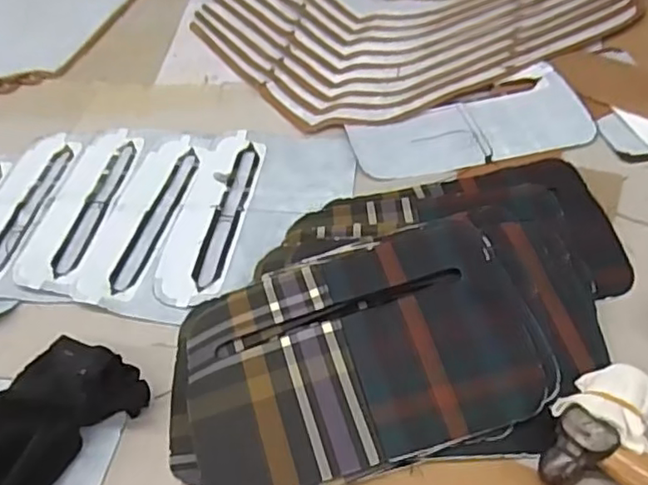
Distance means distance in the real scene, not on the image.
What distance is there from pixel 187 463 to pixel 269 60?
42.5 cm

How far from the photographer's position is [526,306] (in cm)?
37.9

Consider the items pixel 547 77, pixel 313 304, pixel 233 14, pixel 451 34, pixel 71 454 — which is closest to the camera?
pixel 71 454

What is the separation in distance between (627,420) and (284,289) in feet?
0.65

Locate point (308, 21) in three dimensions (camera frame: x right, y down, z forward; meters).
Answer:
(-0.017, -0.231, 0.680)

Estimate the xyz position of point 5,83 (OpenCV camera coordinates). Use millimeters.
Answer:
(-319, -159, 636)

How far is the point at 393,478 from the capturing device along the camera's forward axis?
0.33 metres

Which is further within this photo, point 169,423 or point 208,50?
point 208,50

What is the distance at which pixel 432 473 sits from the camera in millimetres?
329

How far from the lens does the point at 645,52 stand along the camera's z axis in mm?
602

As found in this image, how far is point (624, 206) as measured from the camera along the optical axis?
46.4 cm

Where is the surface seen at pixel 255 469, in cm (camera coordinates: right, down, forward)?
(-3.6, 12.0, 33.3)

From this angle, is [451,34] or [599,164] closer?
[599,164]

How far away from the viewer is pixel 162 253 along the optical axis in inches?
18.03

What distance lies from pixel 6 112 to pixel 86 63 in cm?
10.3

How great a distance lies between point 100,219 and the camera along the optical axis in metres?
0.49

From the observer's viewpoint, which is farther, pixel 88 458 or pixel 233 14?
pixel 233 14

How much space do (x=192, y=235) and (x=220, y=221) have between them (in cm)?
2.4

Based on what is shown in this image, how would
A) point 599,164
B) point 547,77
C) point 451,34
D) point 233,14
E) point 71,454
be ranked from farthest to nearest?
1. point 233,14
2. point 451,34
3. point 547,77
4. point 599,164
5. point 71,454

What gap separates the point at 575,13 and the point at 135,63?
0.45 metres

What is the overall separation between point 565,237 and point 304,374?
0.19m

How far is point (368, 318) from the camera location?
0.37 m

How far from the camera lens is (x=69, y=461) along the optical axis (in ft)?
1.11
